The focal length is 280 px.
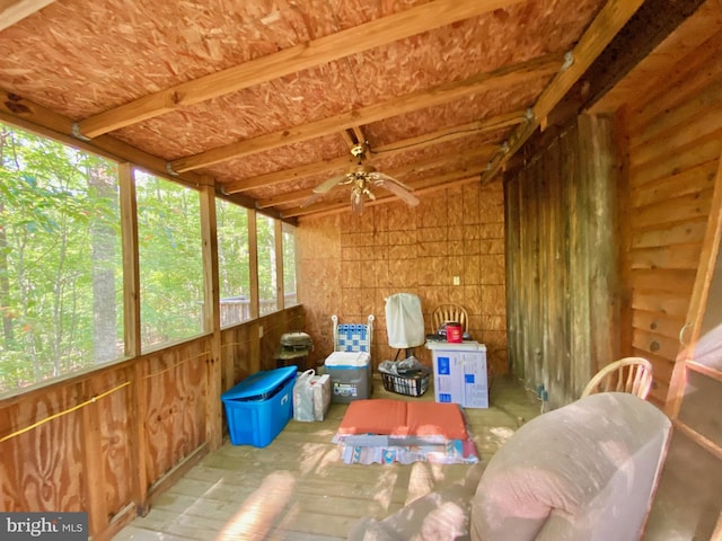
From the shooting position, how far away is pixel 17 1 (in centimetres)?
85

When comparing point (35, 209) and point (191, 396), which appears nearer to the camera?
point (35, 209)

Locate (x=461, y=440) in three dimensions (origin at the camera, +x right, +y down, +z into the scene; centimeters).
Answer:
(90, 152, 253)

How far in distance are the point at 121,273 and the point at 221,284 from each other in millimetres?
1280

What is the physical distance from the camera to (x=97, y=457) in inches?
67.2

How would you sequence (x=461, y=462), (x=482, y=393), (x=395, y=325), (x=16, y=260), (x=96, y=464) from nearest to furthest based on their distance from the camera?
(x=16, y=260) < (x=96, y=464) < (x=461, y=462) < (x=482, y=393) < (x=395, y=325)

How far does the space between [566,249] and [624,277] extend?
0.55m

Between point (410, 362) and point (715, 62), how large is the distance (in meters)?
3.37

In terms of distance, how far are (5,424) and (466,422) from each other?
3266 mm

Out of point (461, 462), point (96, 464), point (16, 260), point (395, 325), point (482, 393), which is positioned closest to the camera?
point (16, 260)

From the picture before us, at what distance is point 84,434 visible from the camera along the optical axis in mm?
1644

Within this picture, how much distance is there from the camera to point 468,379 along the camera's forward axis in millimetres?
3270

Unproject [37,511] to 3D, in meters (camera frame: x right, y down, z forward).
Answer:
(-1.64, 1.22, 1.44)

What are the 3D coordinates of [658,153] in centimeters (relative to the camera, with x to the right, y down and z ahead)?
(174, -68, 166)

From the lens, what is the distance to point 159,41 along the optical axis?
1.19 meters

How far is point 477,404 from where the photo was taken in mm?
3209

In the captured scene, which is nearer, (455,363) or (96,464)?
(96,464)

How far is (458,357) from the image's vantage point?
3.31 metres

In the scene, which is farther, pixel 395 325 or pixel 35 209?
pixel 395 325

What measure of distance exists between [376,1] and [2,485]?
2.74 metres

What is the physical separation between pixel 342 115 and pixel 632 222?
2.08 m

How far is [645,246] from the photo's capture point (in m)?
1.77

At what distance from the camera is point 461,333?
3586 mm
